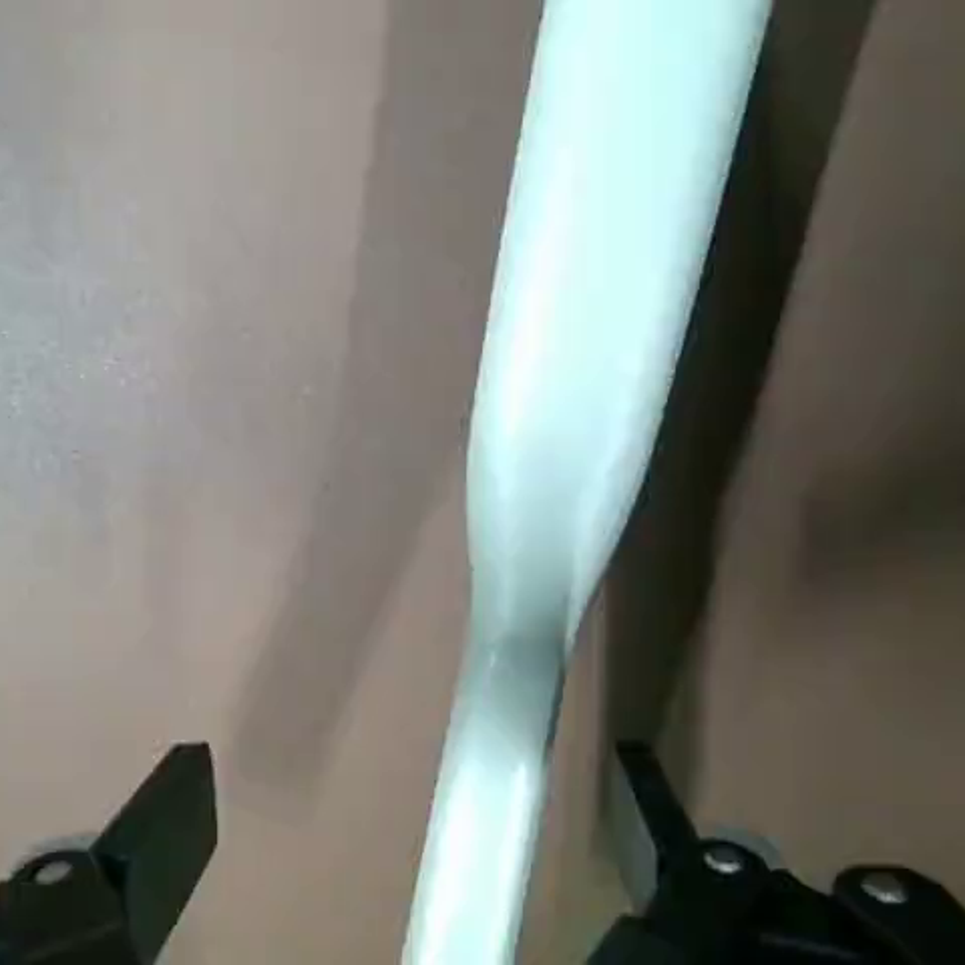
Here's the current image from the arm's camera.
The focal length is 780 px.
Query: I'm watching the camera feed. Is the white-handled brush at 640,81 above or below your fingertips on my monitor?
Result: above
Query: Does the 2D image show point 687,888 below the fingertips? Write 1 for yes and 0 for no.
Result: 1
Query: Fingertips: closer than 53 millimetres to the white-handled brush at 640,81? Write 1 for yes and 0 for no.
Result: 0
